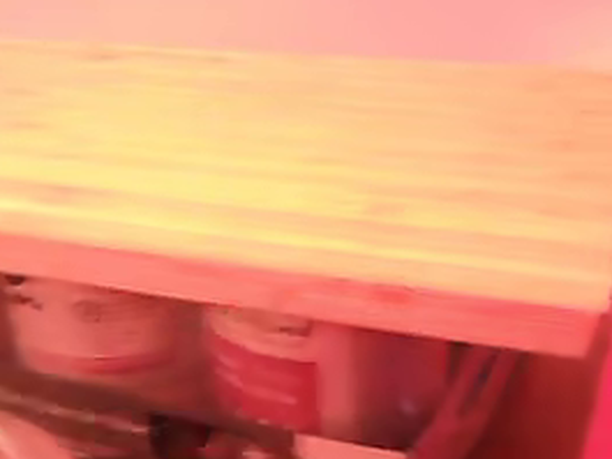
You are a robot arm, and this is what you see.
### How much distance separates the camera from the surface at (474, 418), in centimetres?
48.6 centimetres

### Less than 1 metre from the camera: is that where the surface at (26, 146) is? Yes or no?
yes

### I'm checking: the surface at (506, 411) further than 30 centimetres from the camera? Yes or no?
yes

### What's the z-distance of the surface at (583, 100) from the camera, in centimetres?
57.2 centimetres

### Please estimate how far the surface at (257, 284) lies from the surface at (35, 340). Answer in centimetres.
14.7 centimetres

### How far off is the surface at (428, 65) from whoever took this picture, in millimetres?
647 millimetres

